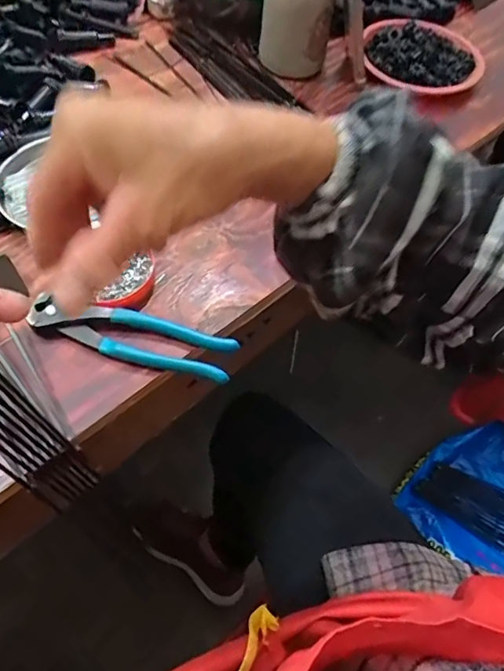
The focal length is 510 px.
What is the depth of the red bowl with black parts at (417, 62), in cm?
65.0
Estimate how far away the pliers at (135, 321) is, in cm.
40.3
